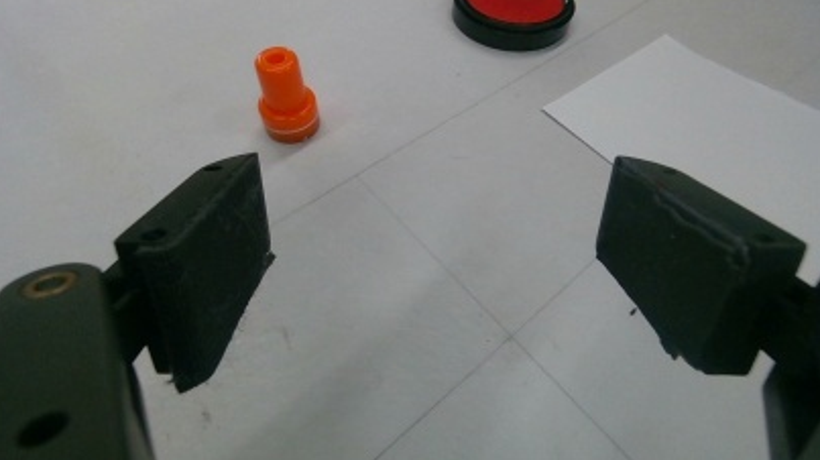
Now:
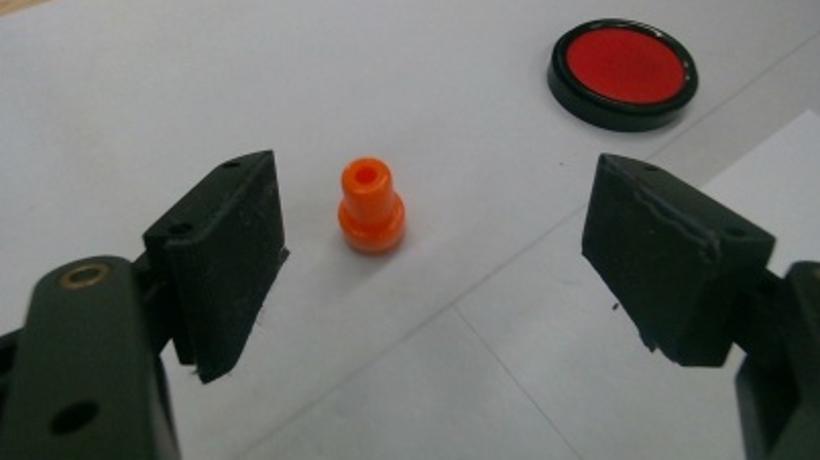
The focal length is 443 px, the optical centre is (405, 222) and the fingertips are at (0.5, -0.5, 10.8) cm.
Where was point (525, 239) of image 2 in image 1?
[423, 128]
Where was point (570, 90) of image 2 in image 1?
[467, 16]
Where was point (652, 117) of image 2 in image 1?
[536, 35]
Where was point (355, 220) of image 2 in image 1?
[272, 106]
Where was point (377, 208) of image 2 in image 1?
[289, 90]
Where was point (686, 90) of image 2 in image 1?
[565, 12]
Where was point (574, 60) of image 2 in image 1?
out of view
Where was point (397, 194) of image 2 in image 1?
[309, 88]
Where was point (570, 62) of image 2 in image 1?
out of view
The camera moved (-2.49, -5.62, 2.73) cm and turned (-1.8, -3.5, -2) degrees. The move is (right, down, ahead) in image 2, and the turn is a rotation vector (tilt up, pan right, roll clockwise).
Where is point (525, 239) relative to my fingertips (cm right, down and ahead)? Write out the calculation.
Same point in image 1: (423, 128)
Lens distortion: small
With the camera's turn undone = (423, 128) rotated by (1.8, 3.5, 2) degrees = (454, 114)
Parallax in y = 114 - 239 = -125 px
Pixels from centre = 114 - 222 = -108 px
Depth = (focal length * move down - pixels from centre * move ahead) / parallax = (443 * (-5.62) - (-108) * 2.73) / (-125) = (-2489.66 - (-294.84)) / (-125) = -2194.82 / (-125) = 17.6 cm
Right of the camera = (x - centre x) * depth / focal length = (525 - 405) * 17.6 / 443 = 4.8 cm
Down from the camera = (y - centre y) * depth / focal length = (239 - 222) * 17.6 / 443 = 0.7 cm
Offset = (right, down, depth) - fingertips = (4.8, 0.7, 17.6) - (0.5, -0.5, 10.8) = (4.3, 1.2, 6.8) cm
Between the fingers? no
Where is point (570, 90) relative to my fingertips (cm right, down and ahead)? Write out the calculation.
Same point in image 1: (467, 16)
Lens distortion: small
With the camera's turn undone = (467, 16) rotated by (1.8, 3.5, 2) degrees = (504, -1)
Parallax in y = -1 - 90 = -91 px
Pixels from centre = -1 - 222 = -223 px
Depth = (focal length * move down - pixels from centre * move ahead) / parallax = (443 * (-5.62) - (-223) * 2.73) / (-91) = (-2489.66 - (-608.79)) / (-91) = -1880.87 / (-91) = 20.7 cm
Right of the camera = (x - centre x) * depth / focal length = (570 - 405) * 20.7 / 443 = 7.7 cm
Down from the camera = (y - centre y) * depth / focal length = (90 - 222) * 20.7 / 443 = -6.2 cm
Offset = (right, down, depth) - fingertips = (7.7, -6.2, 20.7) - (0.5, -0.5, 10.8) = (7.2, -5.7, 9.9) cm
Between the fingers? no
